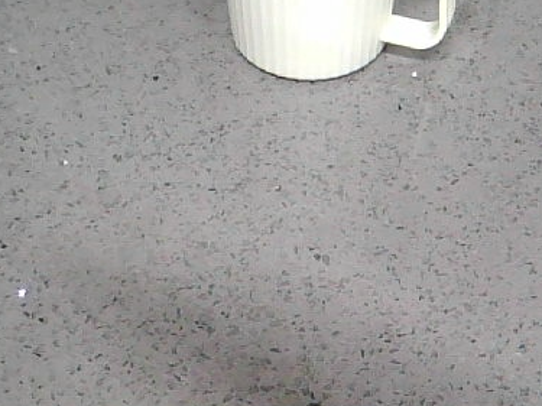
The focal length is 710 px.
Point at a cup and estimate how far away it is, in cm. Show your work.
Location: (310, 19)
Edges: (230, 20), (450, 20)
Apparent span = 450 − 230 = 220 px
Actual span ≈ 9.8 cm
Distance = focal length × actual span / apparent span = 710 × 9.8 / 220 = 31.6 cm
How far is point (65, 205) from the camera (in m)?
0.28
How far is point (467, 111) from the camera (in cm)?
31.6
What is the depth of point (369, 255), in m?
0.27
